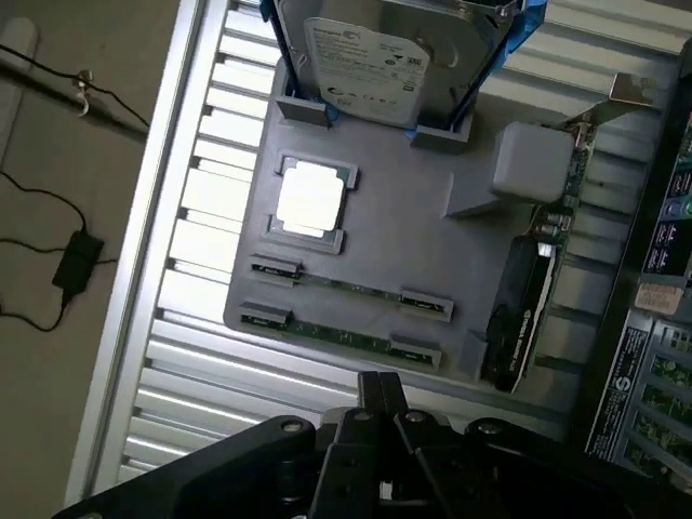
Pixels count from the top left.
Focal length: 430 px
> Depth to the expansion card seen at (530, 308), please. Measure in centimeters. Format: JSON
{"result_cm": 23.7}
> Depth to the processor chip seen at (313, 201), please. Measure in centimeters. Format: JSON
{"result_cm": 29.7}
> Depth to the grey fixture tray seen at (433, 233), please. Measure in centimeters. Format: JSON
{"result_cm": 30.8}
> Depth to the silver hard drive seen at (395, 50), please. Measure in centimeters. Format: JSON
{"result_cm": 19.8}
